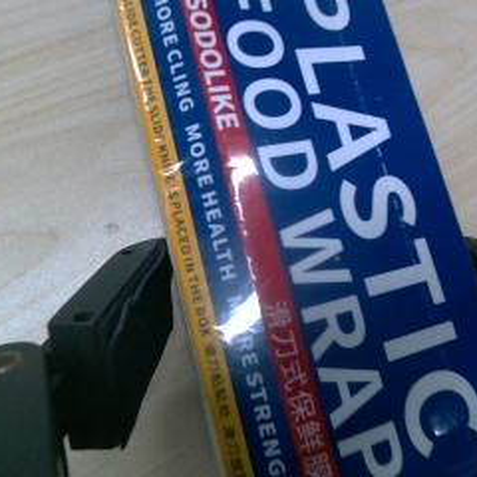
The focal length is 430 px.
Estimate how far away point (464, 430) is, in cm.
6.8
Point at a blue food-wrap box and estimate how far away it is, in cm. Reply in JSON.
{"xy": [356, 384], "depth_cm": 6.6}
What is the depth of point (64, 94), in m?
0.123
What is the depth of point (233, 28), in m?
0.074
